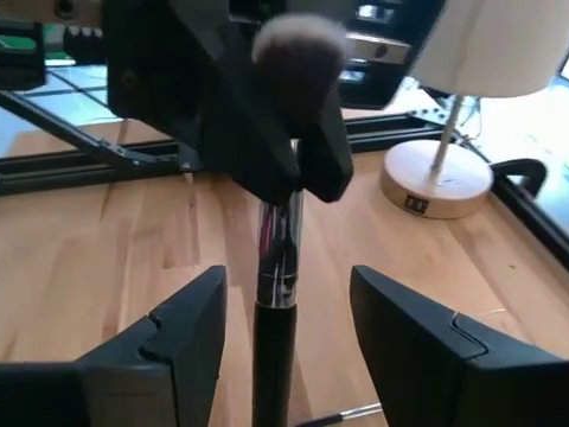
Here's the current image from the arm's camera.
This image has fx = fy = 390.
Is it pixel (16, 56) or pixel (385, 358) that's farther from the camera?

Pixel (16, 56).

Is pixel (528, 104) nearer the camera than pixel (435, 99), or is it the reverse?

Pixel (435, 99).

Find the depth of pixel (11, 256). Measure in m.

0.447 m.

How far is pixel (172, 93) from where the picture was taken (m)?

0.113 m.

Depth of pixel (356, 161) from the viewer (m)?

0.596 m.

